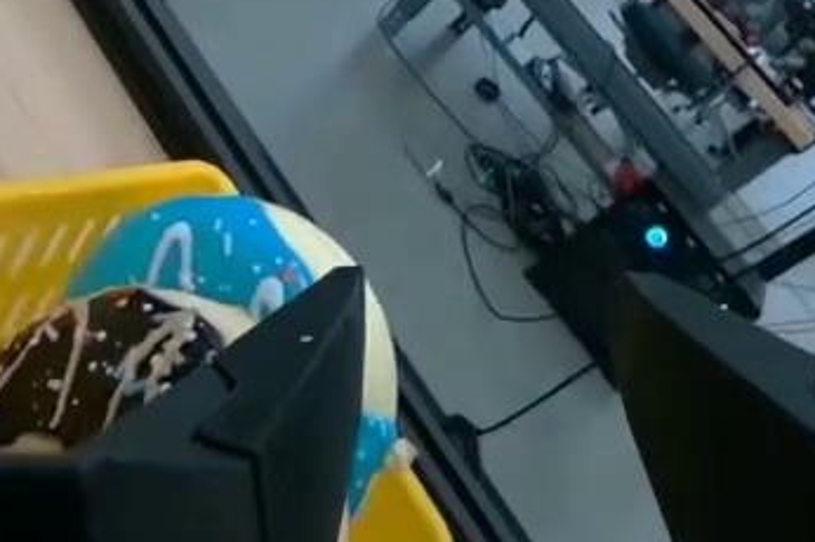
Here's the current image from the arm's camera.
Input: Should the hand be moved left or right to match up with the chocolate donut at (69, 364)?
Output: Relative to the end effector, the chocolate donut at (69, 364) falls on the left.
